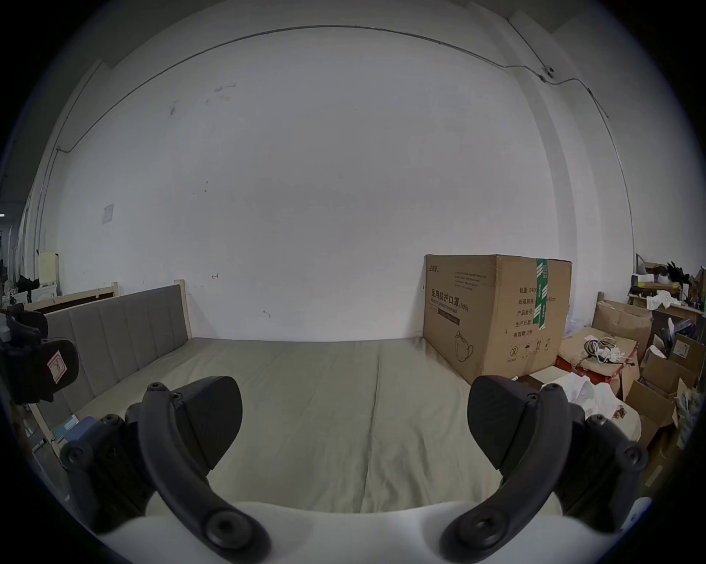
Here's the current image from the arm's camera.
As far as I can tell, the spot at <374, 256> is 114.2 centimetres from the camera.
Of the spot at <467, 335> and the spot at <524, 242>, the lower depth value goes to the spot at <467, 335>.
The actual distance between the spot at <517, 180> and the spot at <467, 335> is close to 125.3 centimetres.
Relative to the camera, the spot at <174, 297> sits at a depth of 95.9 centimetres.
The spot at <478, 249> appears at a camera distance of 115.0 centimetres.
The picture puts the spot at <249, 191> at a depth of 104.8 centimetres.
